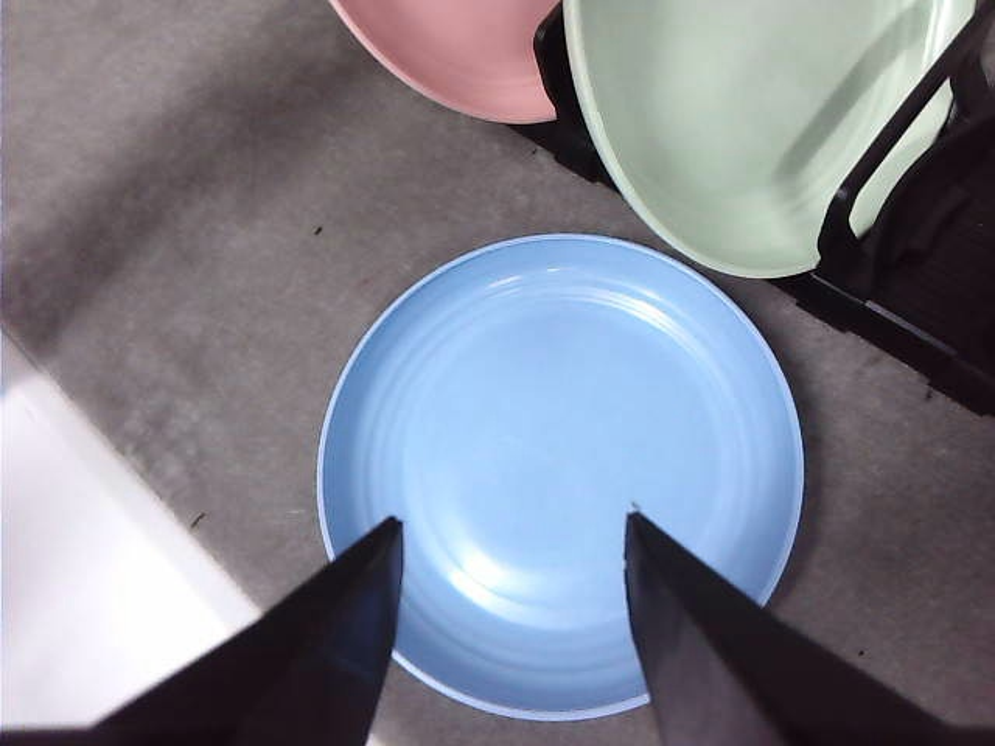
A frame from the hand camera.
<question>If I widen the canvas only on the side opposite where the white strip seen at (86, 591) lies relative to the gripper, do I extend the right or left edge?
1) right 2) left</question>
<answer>1)</answer>
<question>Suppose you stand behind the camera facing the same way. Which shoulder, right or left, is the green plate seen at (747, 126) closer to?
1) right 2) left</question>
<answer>1)</answer>
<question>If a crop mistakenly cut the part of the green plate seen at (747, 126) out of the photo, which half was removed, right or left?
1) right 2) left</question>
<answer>1)</answer>
